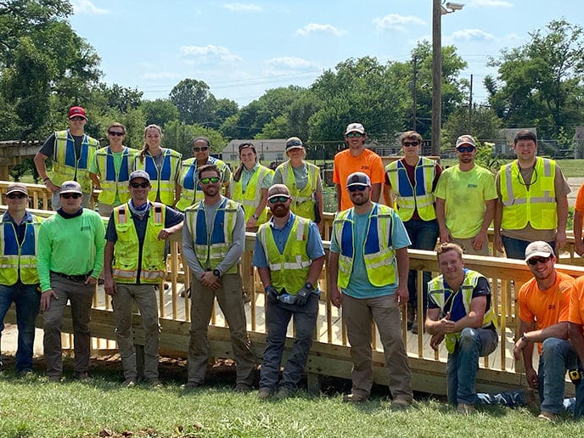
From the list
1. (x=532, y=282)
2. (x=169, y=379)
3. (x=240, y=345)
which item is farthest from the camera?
(x=169, y=379)

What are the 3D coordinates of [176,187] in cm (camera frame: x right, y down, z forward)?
(-126, -35, 875)

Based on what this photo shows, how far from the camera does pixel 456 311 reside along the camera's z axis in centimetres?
629

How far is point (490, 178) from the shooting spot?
7415mm

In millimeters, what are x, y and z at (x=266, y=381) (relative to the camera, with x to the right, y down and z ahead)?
(-223, 1406, 6877)

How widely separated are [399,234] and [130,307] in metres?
2.71

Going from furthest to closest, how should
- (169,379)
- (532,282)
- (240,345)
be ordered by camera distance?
(169,379)
(240,345)
(532,282)

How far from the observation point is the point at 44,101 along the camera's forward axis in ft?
123

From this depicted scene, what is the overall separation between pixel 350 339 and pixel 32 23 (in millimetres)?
47720

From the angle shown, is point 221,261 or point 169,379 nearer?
point 221,261

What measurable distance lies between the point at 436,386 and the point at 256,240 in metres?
2.05

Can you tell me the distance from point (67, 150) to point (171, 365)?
282 centimetres

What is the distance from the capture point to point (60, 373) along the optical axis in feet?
25.3

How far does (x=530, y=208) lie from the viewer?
729cm

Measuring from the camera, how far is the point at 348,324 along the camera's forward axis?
6783 millimetres

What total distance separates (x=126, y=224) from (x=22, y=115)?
31727 mm

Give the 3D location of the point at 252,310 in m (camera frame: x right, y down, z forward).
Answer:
(-0.38, 0.88, 7.64)

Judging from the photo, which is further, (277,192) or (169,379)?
(169,379)

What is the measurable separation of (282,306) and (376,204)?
1224 mm

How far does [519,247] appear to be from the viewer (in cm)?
741

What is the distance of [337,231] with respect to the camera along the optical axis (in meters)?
6.67

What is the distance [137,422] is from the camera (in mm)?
5530
